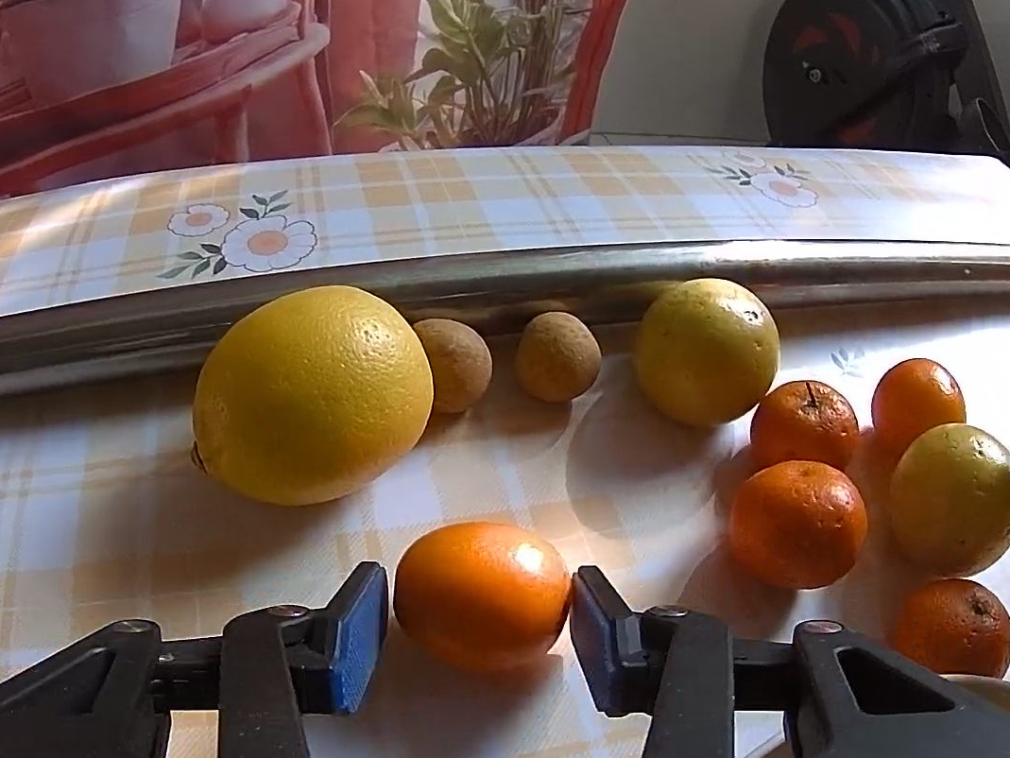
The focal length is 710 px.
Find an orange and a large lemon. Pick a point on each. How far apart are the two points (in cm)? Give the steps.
Orange: pixel (479, 594), depth ≈ 13.4 cm
Large lemon: pixel (311, 393), depth ≈ 16.1 cm
Offset across the image ≈ 5.5 cm
Depth offset = 16.1 - 13.4 = 2.7 cm
Distance = √(offset across the image² + depth offset²) = √(5.5² + 2.7²) = 6.1 cm
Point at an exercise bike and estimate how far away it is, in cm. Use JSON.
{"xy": [878, 57], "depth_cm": 91.4}
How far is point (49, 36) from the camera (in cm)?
36.1
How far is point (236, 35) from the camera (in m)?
0.478
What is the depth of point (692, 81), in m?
1.288
